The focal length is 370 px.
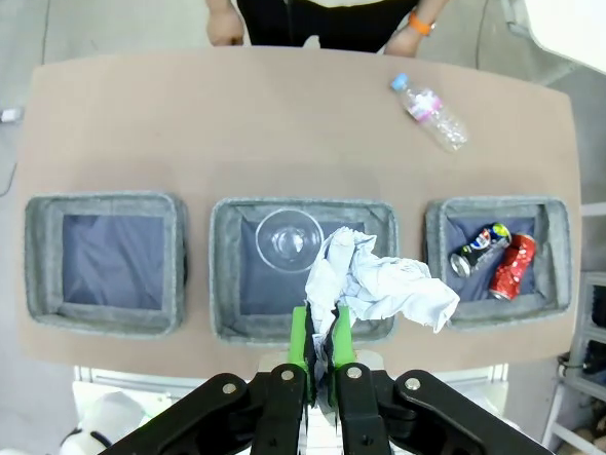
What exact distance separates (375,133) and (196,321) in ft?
1.490

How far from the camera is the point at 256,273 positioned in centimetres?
61.2

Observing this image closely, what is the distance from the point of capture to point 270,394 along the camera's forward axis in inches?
3.81

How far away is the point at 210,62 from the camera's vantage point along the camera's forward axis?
24.46 inches

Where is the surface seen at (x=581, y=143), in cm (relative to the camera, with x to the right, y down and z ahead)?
(153.5, -47.0, 161.2)

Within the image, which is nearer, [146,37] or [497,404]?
[497,404]

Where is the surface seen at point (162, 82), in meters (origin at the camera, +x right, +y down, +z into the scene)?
(-0.255, -0.265, 0.614)

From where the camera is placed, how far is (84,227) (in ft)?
1.932

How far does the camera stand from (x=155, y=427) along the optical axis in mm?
82

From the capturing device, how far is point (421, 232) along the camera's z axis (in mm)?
644

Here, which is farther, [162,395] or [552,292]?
[162,395]

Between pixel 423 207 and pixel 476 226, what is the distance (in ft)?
0.364

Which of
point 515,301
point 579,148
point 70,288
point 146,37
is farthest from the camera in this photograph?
point 579,148

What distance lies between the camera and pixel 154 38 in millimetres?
1458

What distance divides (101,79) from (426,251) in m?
0.683

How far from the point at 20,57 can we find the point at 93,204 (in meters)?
1.636

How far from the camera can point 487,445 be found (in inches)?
2.81

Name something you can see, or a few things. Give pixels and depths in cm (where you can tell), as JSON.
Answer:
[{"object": "empty basket", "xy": [104, 202]}, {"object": "crumpled paper", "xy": [373, 287], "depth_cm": 14.5}]
